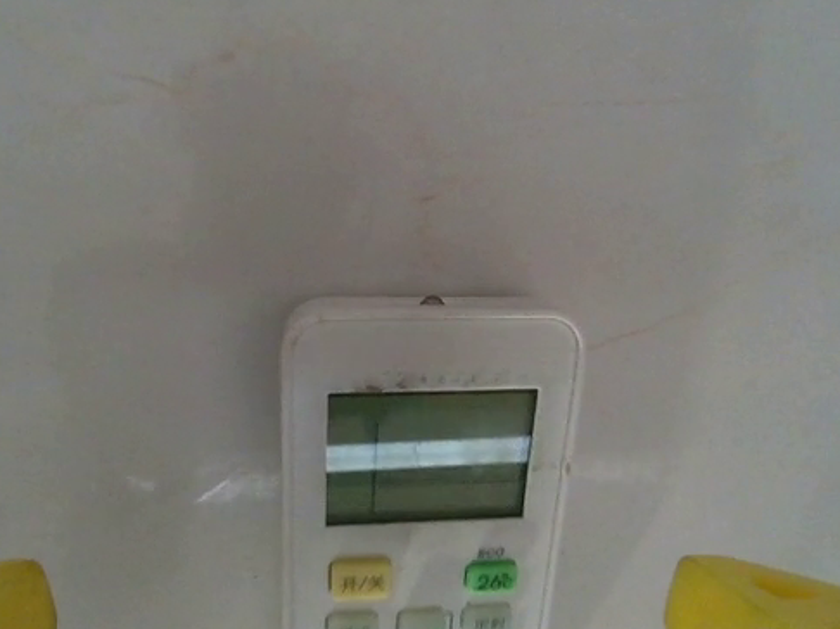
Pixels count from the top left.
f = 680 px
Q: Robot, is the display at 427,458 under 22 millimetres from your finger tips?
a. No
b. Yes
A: a. No
